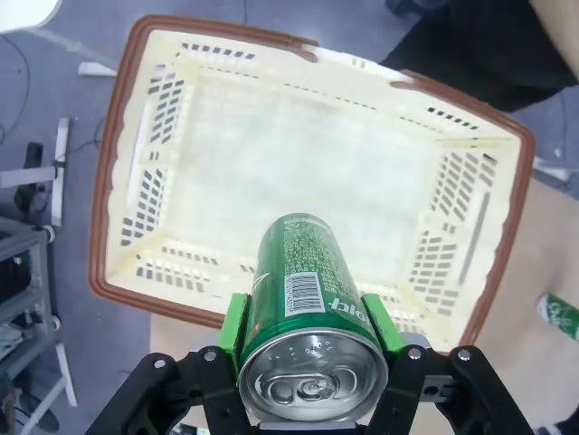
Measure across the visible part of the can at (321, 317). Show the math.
Real size ≈ 4.4 cm
Opposite edges: (248, 316), (369, 319)
Size in the image = √((369 − 248)² + (319 − 316)²) = 121 px
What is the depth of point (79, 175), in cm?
127.7
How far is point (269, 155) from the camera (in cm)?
44.3
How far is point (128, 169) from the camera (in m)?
0.280
